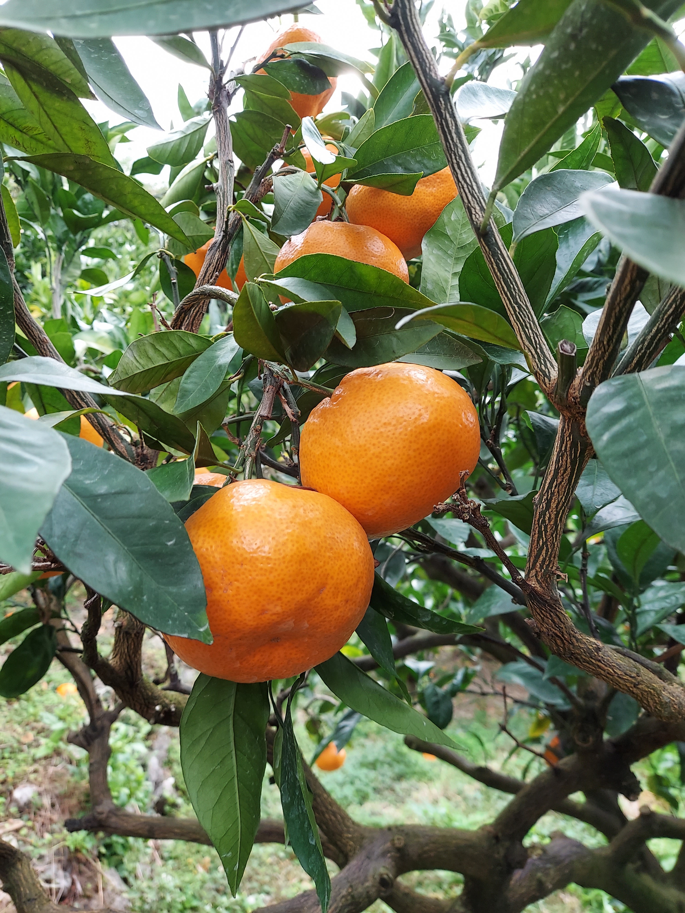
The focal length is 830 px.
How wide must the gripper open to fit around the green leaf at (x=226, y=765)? Approx. 1.2 inches
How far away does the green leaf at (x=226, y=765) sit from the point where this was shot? Approx. 11.3 inches
